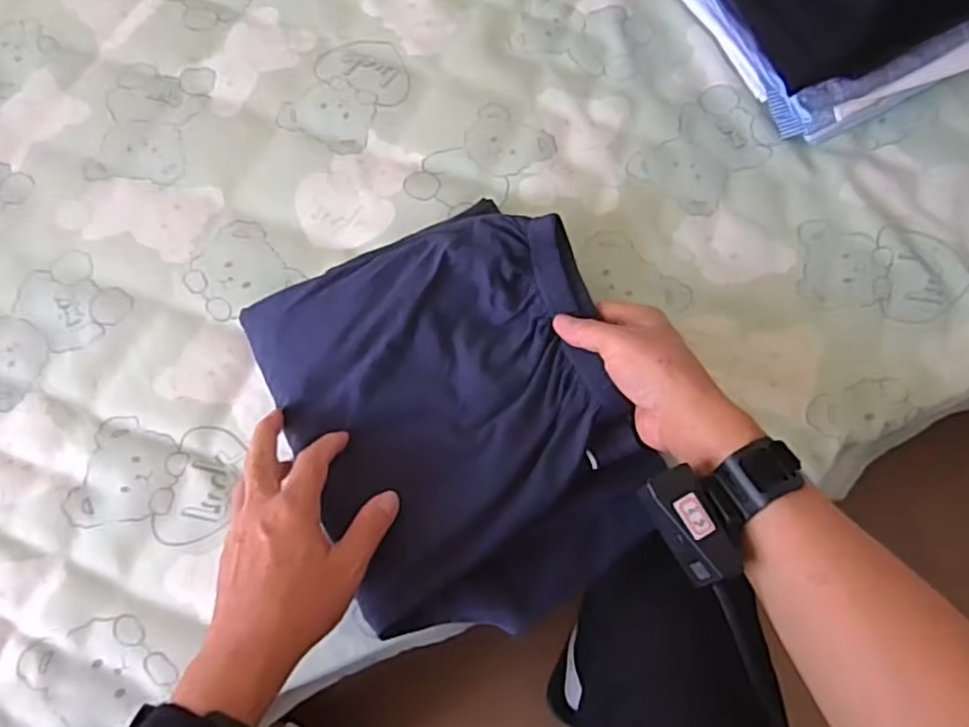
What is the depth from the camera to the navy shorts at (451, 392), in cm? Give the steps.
Edges: (387, 244), (545, 614)
Real span across the line of sight ≈ 30.5 cm
Span in pixels = √((545 - 387)² + (614 - 244)²) = 402 px
Focal length ≈ 680 px
Distance from the camera = focal length · real span / span in pixels = 680 · 30.5 / 402 = 51.6 cm
